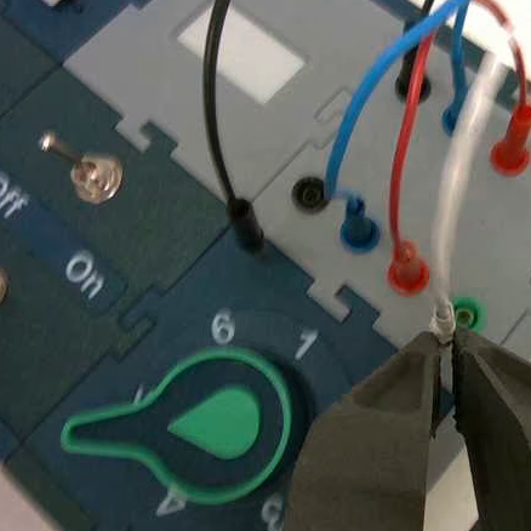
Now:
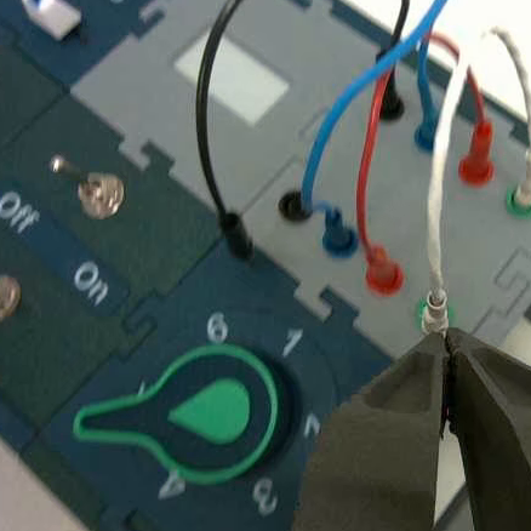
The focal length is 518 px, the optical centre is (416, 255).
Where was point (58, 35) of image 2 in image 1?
[51, 1]
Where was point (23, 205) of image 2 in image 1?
[11, 188]
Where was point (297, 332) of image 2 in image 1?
[311, 334]
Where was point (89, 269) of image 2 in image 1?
[82, 260]
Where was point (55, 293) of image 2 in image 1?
[44, 286]
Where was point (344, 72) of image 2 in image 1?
[365, 47]
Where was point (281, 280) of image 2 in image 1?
[295, 276]
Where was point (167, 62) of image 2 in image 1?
[170, 34]
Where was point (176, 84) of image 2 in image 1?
[180, 57]
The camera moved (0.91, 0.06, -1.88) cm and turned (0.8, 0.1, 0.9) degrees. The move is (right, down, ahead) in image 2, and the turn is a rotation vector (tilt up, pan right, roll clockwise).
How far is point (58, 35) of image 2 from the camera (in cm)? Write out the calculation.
Match in image 1: (51, 1)
Lens distortion: too large to triangulate
Depth by eye: about 22.2 cm
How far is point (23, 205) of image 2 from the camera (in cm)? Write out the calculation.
Match in image 1: (11, 188)
Lens distortion: too large to triangulate
Depth by eye: about 20.5 cm
